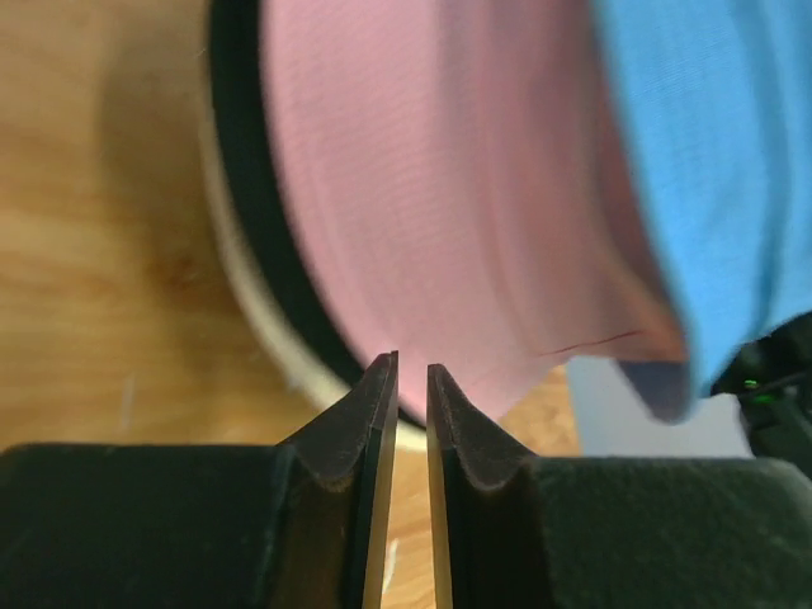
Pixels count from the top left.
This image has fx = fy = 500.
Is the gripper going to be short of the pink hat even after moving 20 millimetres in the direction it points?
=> yes
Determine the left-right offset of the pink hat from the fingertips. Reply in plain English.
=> Best guess: 15 millimetres to the right.
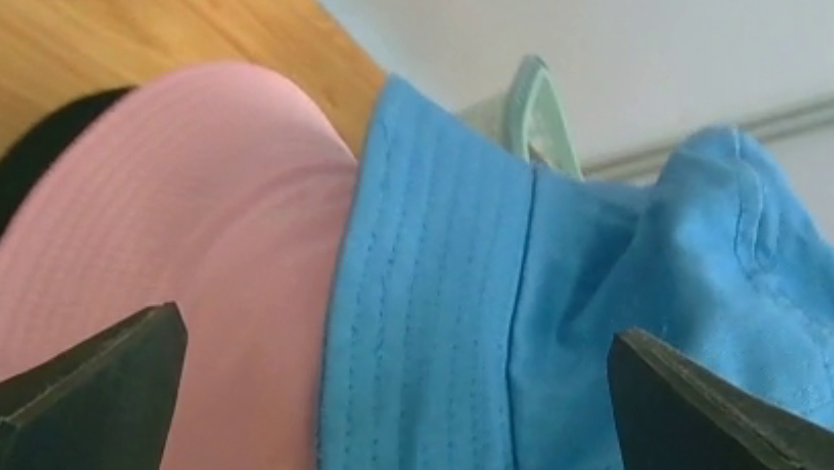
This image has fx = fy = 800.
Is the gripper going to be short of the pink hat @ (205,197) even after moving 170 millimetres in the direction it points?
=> no
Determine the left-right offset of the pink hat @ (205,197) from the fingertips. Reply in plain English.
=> Best guess: 59 millimetres to the left.
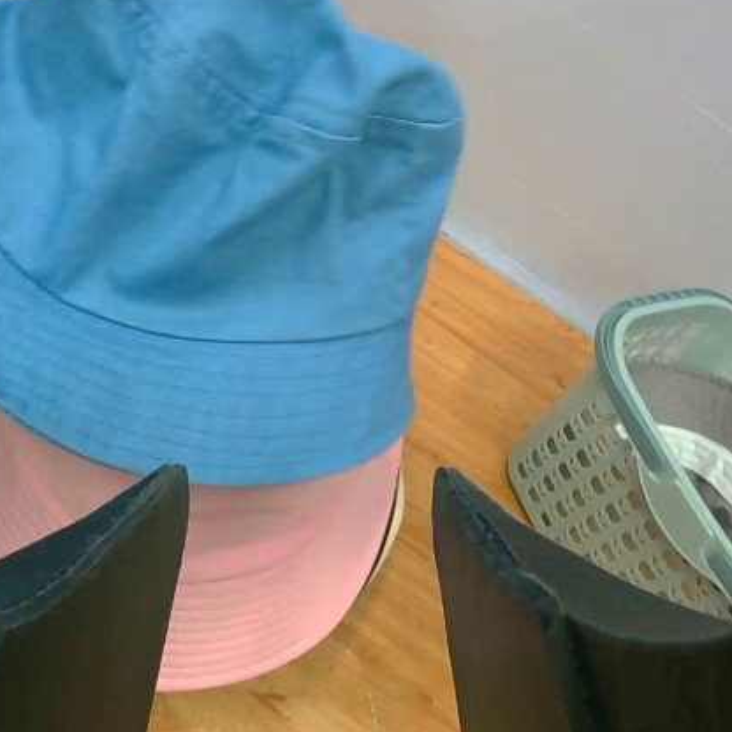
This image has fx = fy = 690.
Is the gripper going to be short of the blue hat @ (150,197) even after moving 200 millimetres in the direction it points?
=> no
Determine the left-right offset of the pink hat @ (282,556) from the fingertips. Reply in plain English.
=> Best guess: 20 millimetres to the left.
